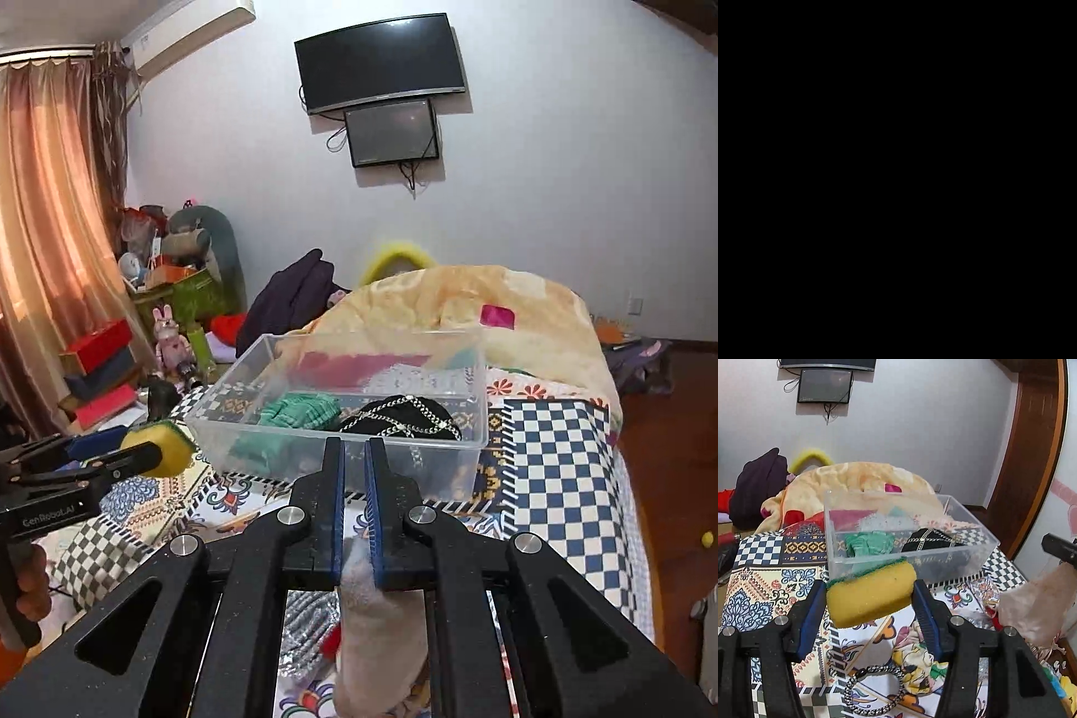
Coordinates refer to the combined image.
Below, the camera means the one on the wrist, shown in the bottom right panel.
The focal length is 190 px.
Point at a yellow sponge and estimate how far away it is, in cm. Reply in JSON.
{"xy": [871, 594], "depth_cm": 11.2}
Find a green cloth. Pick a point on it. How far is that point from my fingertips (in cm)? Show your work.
Where the fingertips would meet: at (869, 585), depth ≈ 13.1 cm
Green cloth: at (866, 543), depth ≈ 27.6 cm
Forward = object depth − fingertip depth = 27.6 − 13.1 = 14.5 cm
Right of the fingertips ≈ -0.5 cm
Down from the fingertips ≈ -2.3 cm
Distance = √(forward² + right² + down²) = √(14.5² + (-0.5)² + (-2.3)²) = 14.7 cm
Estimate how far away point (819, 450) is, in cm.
141.1
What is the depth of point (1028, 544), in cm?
108.1
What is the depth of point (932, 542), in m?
0.287
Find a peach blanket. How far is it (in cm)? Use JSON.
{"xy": [857, 482], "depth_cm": 80.9}
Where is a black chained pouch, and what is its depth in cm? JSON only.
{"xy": [931, 540], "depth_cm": 29.0}
